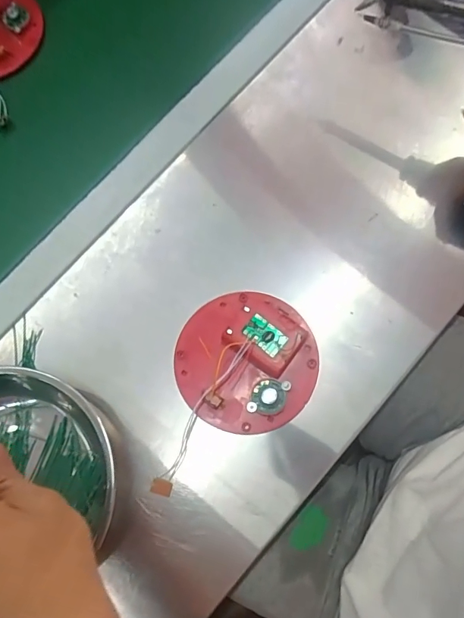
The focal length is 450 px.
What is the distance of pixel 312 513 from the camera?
46.1cm

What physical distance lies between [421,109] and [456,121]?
3.6 cm

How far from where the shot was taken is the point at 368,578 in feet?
1.287

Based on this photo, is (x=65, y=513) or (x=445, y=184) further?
(x=445, y=184)

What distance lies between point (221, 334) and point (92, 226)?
165 mm

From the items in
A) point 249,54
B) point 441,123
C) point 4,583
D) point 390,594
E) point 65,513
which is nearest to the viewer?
point 4,583

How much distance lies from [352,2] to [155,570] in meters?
0.605

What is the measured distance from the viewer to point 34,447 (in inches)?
14.88

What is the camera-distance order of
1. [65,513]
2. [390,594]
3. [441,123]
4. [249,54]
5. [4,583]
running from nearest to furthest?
[4,583] < [65,513] < [390,594] < [441,123] < [249,54]

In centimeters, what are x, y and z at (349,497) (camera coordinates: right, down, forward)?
(13.6, 22.1, 49.0)

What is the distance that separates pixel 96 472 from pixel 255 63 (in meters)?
0.468

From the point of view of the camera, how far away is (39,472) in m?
0.369

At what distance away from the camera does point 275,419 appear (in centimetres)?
37.2

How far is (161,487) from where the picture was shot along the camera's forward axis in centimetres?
36.3

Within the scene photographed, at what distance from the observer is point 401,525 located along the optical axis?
15.64 inches

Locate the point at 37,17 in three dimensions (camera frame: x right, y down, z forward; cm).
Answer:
(-20.4, -30.1, 52.0)

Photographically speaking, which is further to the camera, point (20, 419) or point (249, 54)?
point (249, 54)

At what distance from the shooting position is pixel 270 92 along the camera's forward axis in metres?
0.470

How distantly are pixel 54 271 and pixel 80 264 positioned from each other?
0.086 feet

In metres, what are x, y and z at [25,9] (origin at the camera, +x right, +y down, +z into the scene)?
(-0.214, -0.306, 0.516)

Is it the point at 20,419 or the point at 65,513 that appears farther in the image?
the point at 20,419

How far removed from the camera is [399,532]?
0.397 m

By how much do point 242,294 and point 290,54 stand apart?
0.829ft
